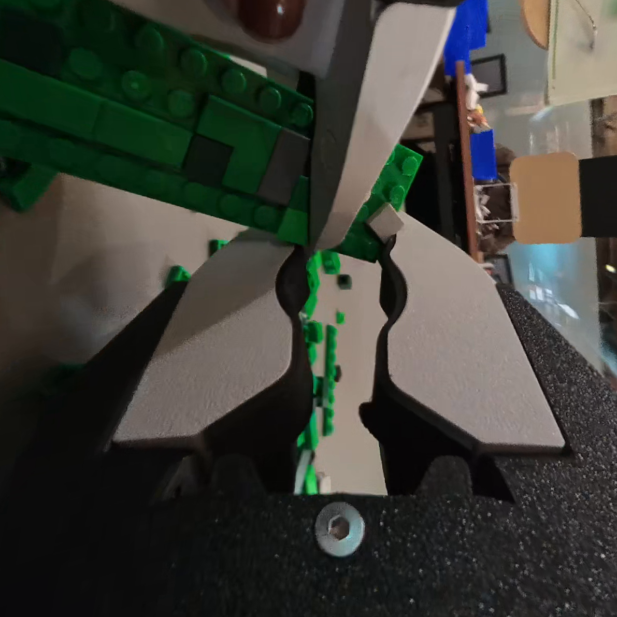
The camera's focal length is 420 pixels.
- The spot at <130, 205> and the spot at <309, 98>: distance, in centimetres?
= 6.0
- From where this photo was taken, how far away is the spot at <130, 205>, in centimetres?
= 11.7
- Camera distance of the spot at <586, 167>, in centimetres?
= 134.9
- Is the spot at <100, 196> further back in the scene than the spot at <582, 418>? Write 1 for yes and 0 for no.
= 1
